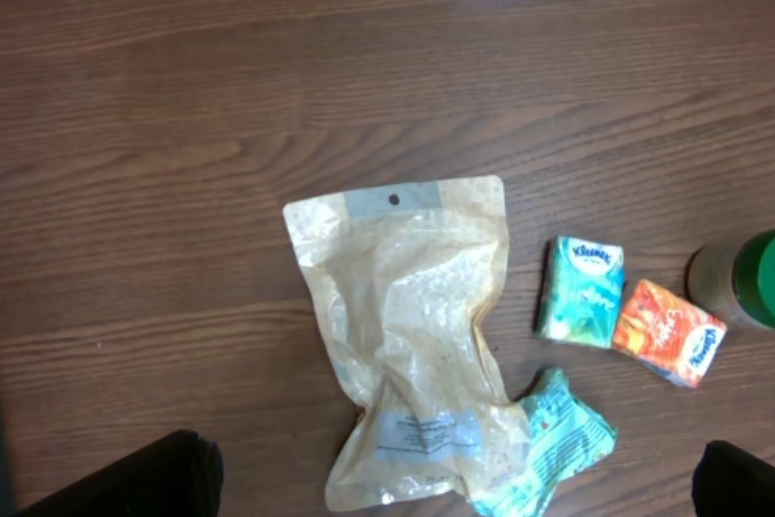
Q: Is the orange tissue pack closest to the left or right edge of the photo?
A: right
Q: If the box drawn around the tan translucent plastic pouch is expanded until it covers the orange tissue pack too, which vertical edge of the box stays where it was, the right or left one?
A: left
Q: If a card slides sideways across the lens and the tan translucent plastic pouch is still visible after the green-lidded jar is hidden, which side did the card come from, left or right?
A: right
